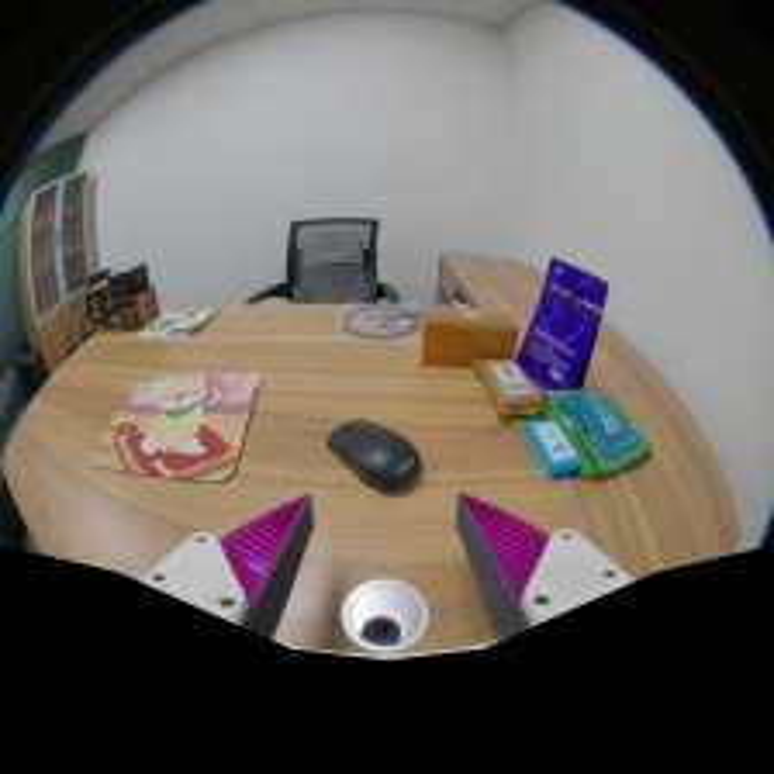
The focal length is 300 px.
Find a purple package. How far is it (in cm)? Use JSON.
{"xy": [558, 347], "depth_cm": 40.9}
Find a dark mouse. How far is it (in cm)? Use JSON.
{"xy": [378, 454], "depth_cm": 29.1}
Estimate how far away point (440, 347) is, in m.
0.46
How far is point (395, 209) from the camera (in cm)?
148.6
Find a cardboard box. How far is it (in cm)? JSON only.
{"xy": [450, 336], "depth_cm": 45.0}
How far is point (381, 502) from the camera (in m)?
0.28
